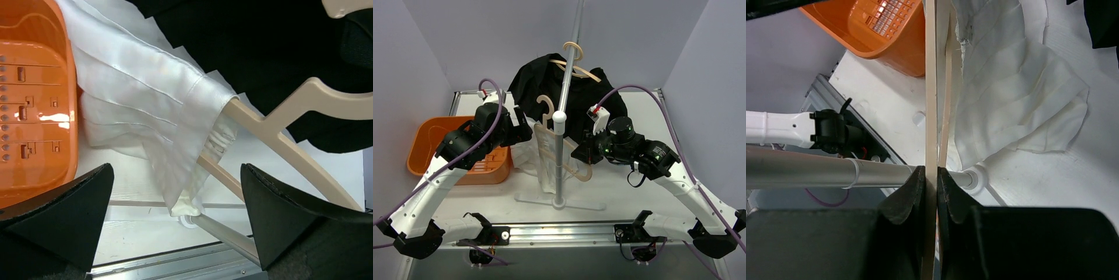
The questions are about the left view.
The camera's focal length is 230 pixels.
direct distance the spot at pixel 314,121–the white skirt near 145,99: 0.345 m
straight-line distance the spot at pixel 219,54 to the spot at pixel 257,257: 0.316 m
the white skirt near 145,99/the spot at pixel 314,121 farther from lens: the spot at pixel 314,121
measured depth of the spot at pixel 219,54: 0.398 m
